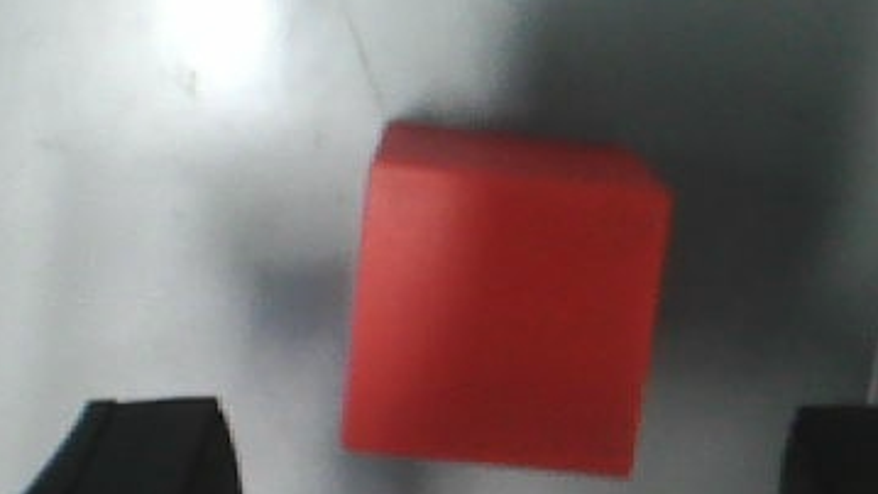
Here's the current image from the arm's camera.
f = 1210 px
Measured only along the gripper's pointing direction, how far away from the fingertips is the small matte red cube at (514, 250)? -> 1.8 centimeters
